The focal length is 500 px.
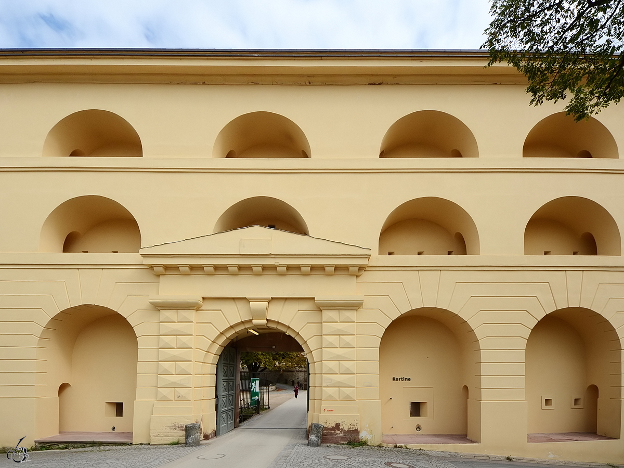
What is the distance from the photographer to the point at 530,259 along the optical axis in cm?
1518

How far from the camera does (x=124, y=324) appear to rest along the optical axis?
1658 centimetres

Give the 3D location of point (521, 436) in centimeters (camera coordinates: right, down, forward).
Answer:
(605, 582, 1433)

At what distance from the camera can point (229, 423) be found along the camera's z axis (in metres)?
17.0

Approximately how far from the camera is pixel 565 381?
16.3m

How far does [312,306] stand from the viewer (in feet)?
48.4

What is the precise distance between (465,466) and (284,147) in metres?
11.8

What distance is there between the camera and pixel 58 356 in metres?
15.8

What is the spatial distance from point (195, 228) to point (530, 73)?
10.3 metres

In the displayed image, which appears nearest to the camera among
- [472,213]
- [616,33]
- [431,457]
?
[616,33]

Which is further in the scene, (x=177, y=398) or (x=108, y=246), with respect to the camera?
(x=108, y=246)

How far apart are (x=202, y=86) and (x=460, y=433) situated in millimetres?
14154

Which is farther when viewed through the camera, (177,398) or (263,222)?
(263,222)

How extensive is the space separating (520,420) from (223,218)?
1081 centimetres

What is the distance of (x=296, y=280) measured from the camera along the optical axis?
48.4 ft

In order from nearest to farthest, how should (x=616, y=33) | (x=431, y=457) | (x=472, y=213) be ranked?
(x=616, y=33) → (x=431, y=457) → (x=472, y=213)

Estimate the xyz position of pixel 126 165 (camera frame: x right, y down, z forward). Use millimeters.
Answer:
(-5958, -2215, 15977)

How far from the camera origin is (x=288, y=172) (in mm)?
16016

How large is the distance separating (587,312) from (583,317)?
19.8 inches

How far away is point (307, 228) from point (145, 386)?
6.71 metres

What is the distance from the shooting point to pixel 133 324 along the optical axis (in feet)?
49.0

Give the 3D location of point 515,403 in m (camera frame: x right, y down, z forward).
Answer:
(5.92, 4.92, 14.45)
